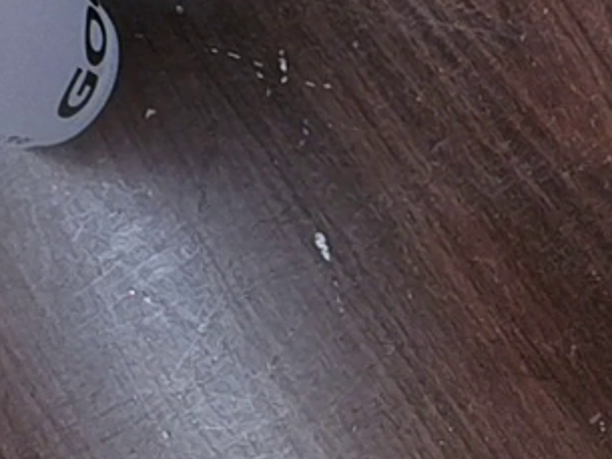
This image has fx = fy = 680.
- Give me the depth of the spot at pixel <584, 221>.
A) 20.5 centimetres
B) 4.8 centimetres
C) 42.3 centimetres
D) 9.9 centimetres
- A
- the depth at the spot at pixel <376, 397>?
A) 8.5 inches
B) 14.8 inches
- A
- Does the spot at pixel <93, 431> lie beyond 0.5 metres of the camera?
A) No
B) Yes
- A
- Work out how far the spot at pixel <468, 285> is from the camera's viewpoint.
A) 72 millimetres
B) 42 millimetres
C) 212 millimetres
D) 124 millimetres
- C
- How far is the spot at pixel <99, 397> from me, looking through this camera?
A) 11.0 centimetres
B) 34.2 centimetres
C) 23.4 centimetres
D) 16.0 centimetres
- C
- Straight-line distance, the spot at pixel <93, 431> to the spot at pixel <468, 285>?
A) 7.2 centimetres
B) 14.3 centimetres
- B
